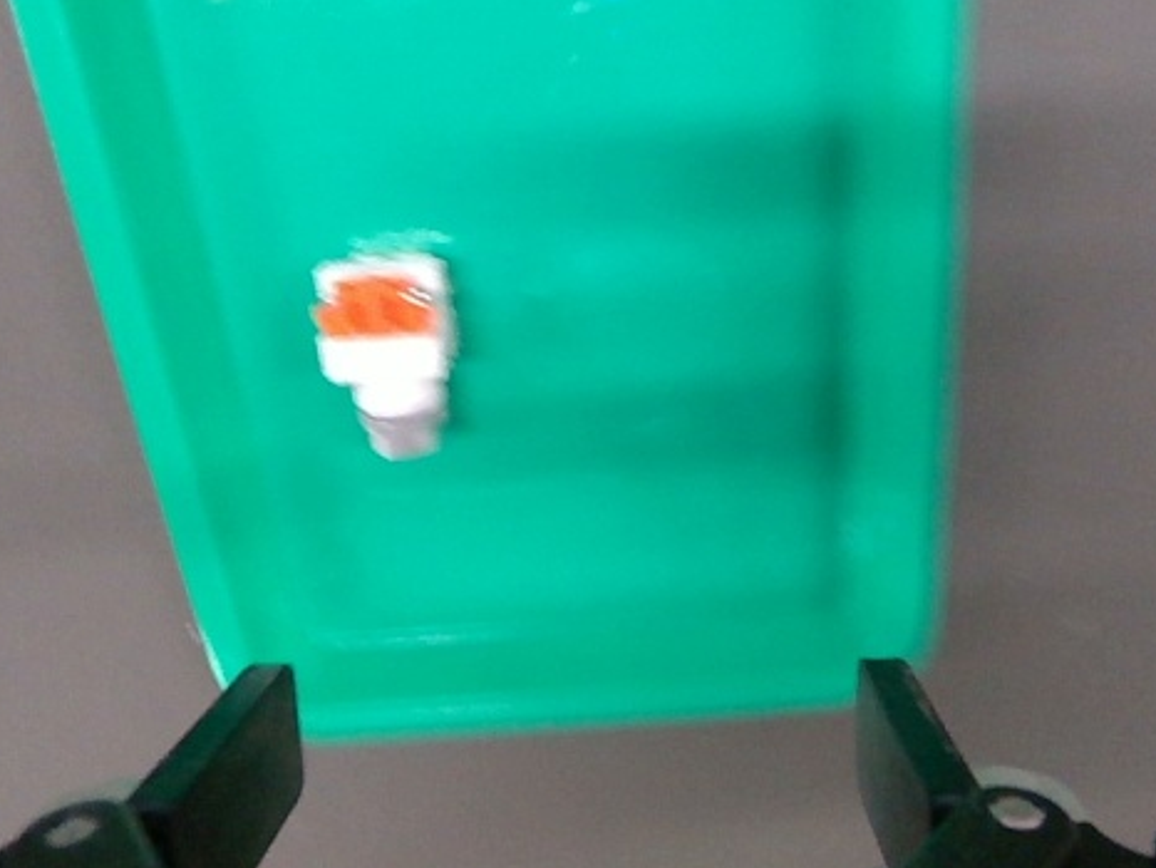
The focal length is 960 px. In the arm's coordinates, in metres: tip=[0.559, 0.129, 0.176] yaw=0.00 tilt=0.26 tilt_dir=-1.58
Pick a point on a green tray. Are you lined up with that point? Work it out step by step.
Green tray: pixel (611, 28)
Spot straight below the gripper: (611, 364)
Gap right in the image ≈ 0.003 m
Gap up in the image ≈ 0.110 m
Image right, in the arm's axes = (cos(yaw), sin(yaw)) = (cos(0.00), sin(0.00)) = (1.000, 0.000)
Image up, in the arm's axes = (-sin(yaw), cos(yaw)) = (0.000, 1.000)
Move = gap right × image right + gap up × image up = 0.003 × (1.000, 0.000) + 0.110 × (0.000, 1.000) = (0.003, 0.110) m
Goal = tip + move = (0.559, 0.129) + (0.003, 0.110) = (0.562, 0.239) m
Length of the move = √(0.003² + 0.110²) = 0.110 m
Lined up (within 0.02 m)? 0.110 ≥ 0.02, so no
